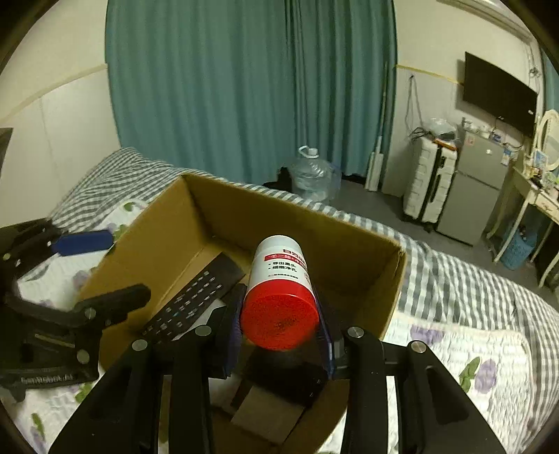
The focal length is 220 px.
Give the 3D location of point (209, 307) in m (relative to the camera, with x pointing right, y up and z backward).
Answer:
(-0.073, -0.075, -0.206)

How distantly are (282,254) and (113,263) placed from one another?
0.163m

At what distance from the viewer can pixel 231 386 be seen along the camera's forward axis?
160mm

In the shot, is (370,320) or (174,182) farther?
(174,182)

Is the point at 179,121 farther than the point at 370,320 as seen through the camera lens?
Yes

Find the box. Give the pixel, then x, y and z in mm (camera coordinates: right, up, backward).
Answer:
(349, 244), at (54, -8, -159)

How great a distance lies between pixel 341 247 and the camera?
0.545 ft

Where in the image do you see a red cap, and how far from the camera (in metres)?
[281, 286], 0.089 metres

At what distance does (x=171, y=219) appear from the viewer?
211 mm

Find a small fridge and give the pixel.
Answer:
(478, 189)

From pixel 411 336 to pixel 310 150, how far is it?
1331 millimetres

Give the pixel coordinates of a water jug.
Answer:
(314, 174)

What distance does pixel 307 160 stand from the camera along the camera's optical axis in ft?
4.443

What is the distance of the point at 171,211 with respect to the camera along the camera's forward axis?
8.06 inches

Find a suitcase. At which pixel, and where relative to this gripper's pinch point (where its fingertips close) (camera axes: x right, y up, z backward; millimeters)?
(430, 181), offset (993, 385, -1007)

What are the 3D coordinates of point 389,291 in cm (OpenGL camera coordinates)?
(7.2, -3.7, -12.5)

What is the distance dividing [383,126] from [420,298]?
1.779 m

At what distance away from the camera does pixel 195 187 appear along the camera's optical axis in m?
0.211

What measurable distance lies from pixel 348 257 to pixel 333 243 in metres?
0.018

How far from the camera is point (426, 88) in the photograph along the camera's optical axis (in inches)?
41.54

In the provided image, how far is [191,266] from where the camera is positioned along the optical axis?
0.256 metres

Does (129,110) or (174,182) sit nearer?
(174,182)
